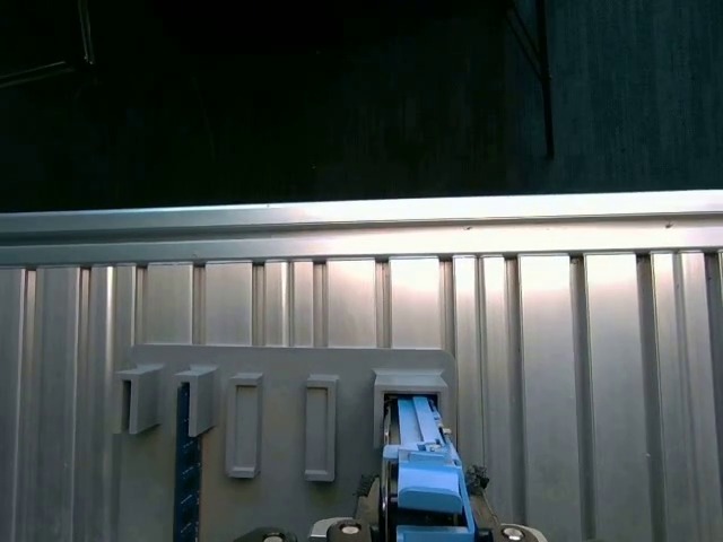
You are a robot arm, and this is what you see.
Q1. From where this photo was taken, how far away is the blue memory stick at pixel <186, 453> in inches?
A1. About 10.0 inches

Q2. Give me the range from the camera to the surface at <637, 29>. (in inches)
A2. About 40.5 inches

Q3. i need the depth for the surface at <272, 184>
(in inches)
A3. About 42.1 inches

